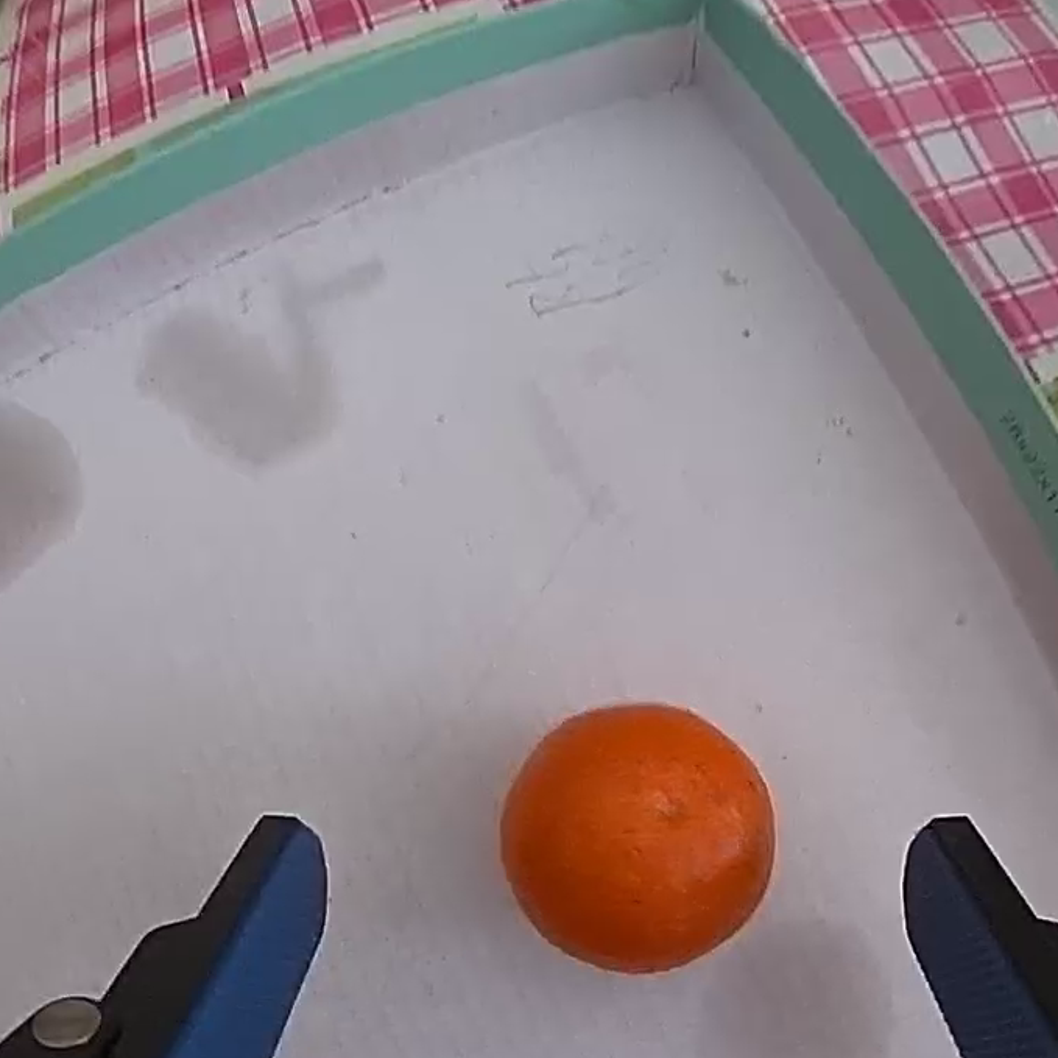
Would taping a card over the left half of the image leave the white tray located at column 941, row 323 mostly uncovered? -> Yes
Would the centre of the photo get closer to the white tray located at column 941, row 323 if the white tray located at column 941, row 323 were nudged slightly rightward? -> No
